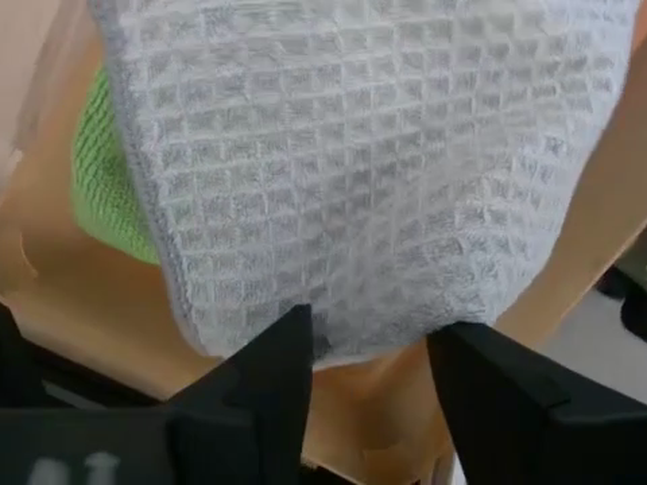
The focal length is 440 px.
Can you tell me how I should move the hand, sideways, vertically and forward or back, to get to the green towel at (x=113, y=189)? Round it. Reply in plain English.
Answer:
The gripper-frame move from the fingertips to the green towel at (x=113, y=189) is 0.09 metres left, 0.02 metres up and 0.05 metres forward.
Distance the end effector must still advance to draw even with the orange tray at (x=69, y=336)? Round it. Reply in plain English.
Answer:
The approach depth from the fingertips to the orange tray at (x=69, y=336) is about 0.04 metres.
I'm the arm. In my wrist camera, how far is the orange tray at (x=69, y=336) above or below where I'm pointing? Round it. Reply in plain English.
Answer:
In the gripper's frame, the orange tray at (x=69, y=336) sits relative to its pointing line, up or down, at 0.03 metres down.
L/R offset to the orange tray at (x=69, y=336) from the tips? Round it. Reply in plain English.
Answer:
In the left-right direction, the orange tray at (x=69, y=336) is displaced from the claw by 0.10 metres left.
